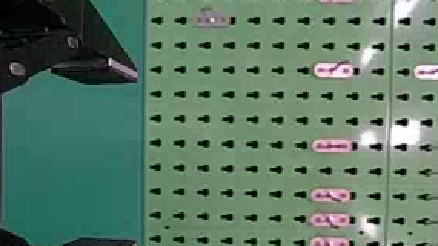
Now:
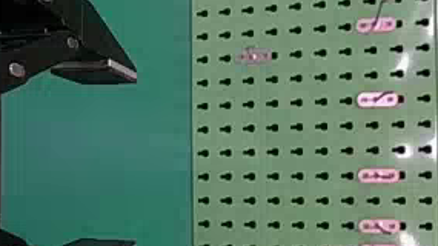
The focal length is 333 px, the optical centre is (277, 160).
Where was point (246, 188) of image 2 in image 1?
[200, 155]
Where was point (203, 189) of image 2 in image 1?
[155, 156]
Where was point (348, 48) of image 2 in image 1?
[306, 17]
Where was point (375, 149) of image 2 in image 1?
[330, 120]
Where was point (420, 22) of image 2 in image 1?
out of view
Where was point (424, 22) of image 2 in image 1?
out of view
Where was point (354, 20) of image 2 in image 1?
out of view
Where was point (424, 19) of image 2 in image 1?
out of view
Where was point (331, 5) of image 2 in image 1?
out of view
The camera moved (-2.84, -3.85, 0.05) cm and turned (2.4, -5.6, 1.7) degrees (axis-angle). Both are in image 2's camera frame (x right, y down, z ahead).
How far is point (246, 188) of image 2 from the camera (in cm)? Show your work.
In image 1: (200, 155)
Lens distortion: small
Without the rotation = (200, 155) rotated by (-2.4, 5.6, -1.7) degrees = (234, 171)
Parallax in y = 171 - 188 = -17 px
Pixels from centre = 171 - 160 = 11 px
Depth = (focal length * move down - pixels from centre * move ahead) / parallax = (333 * (-3.85) - 11 * 0.05) / (-17) = (-1282.05 - 0.55) / (-17) = -1282.6 / (-17) = 75.4 cm
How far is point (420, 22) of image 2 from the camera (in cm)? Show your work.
In image 1: out of view, so can't triangulate
Depth ≈ 72.7 cm
